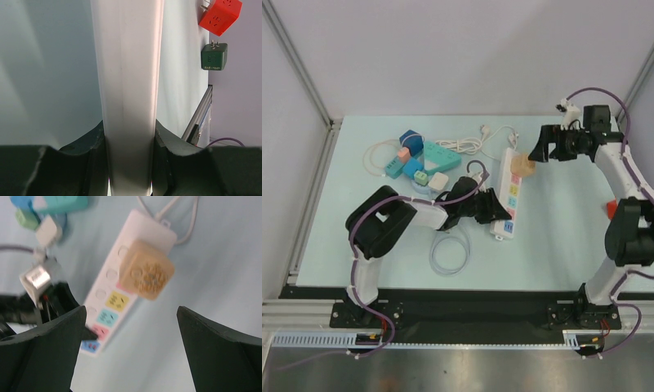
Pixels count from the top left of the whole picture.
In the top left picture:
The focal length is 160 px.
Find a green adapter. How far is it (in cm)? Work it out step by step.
Location: (213, 57)
Edge pixels: (214, 43), (214, 70)
Apparent size = 70 - 43 = 27 px
Real size ≈ 7.3 cm
Depth = focal length · real size / apparent size = 160 · 7.3 / 27 = 43.3 cm
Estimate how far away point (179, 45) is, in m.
0.303
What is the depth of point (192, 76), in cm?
39.6
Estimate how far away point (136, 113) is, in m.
0.088
